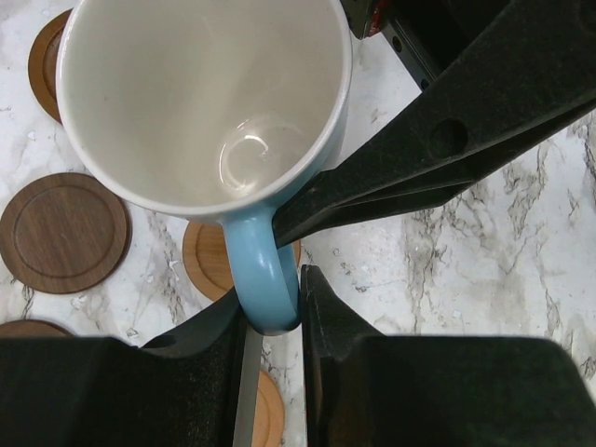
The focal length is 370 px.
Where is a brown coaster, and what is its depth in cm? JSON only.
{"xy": [65, 227], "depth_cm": 26.5}
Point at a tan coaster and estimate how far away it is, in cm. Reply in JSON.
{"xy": [44, 50], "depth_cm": 27.5}
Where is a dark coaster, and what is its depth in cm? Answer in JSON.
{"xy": [23, 328], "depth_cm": 25.3}
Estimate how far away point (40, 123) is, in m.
0.28
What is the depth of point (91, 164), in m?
0.10
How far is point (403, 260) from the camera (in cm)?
30.3
